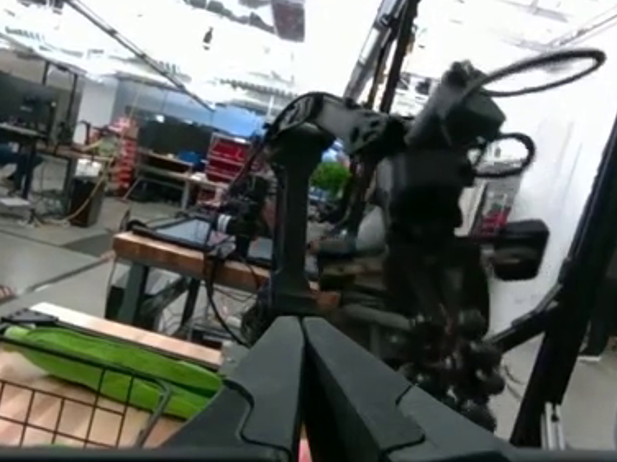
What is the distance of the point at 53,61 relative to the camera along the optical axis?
17.290 feet

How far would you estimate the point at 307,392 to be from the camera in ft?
0.290

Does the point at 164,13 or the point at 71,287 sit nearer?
the point at 71,287

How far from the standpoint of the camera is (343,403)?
7.2 cm

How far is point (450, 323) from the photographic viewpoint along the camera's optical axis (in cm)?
41.7

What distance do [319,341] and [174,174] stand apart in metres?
5.557

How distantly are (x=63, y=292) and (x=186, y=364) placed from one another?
3.097 metres

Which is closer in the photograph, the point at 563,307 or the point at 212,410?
the point at 212,410

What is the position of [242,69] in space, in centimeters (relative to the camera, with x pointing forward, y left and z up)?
(531.3, 67.3, 160.6)

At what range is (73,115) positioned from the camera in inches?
208.36

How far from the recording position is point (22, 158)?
16.891ft

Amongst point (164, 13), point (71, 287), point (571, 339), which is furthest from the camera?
point (164, 13)

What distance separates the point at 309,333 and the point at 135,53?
572.5cm

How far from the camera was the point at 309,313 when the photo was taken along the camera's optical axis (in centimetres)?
71.0

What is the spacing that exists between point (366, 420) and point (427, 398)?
0.011 meters

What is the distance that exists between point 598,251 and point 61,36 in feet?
18.791

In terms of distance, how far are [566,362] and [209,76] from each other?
509.2cm

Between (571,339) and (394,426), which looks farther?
(571,339)

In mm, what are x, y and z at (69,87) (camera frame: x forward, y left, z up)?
(5302, 2458, 1478)

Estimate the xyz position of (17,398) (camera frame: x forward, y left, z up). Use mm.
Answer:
(564, 329, -190)

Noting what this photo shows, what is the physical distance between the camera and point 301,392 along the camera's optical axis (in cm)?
8.0

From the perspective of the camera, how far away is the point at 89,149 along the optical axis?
5316 mm

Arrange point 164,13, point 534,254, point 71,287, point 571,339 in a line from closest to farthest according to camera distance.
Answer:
point 534,254, point 571,339, point 71,287, point 164,13
